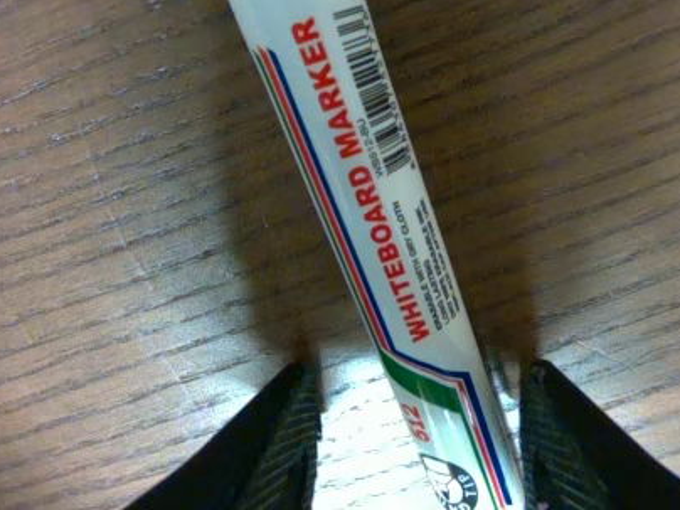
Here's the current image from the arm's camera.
Aligning with the marker at <297, 2>. Lateral correction? Vertical correction (meters)? Round it.
0.01 m to the left and 0.07 m up.
distance from camera to the marker at <297, 2> (meters)? Round it.
0.06 m.
